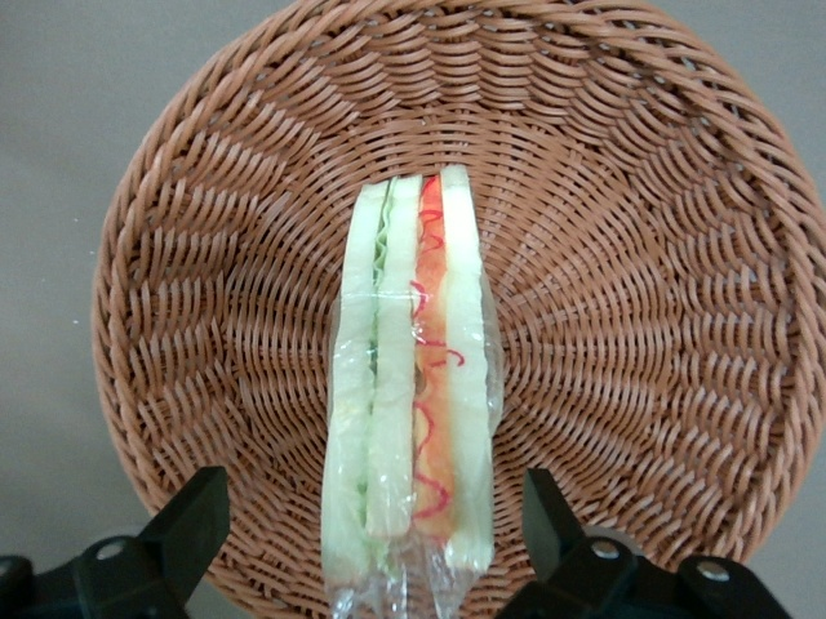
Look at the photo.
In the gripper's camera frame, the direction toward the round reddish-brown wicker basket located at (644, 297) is up.
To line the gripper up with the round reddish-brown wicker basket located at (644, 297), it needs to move 116 mm to the right.
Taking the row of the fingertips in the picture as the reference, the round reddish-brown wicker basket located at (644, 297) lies above it.
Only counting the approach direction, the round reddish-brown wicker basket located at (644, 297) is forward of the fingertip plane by 72 mm.
